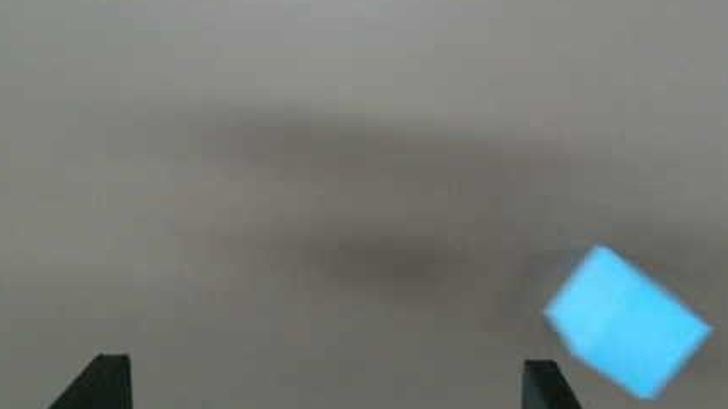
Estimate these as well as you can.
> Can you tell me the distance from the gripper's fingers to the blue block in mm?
272 millimeters
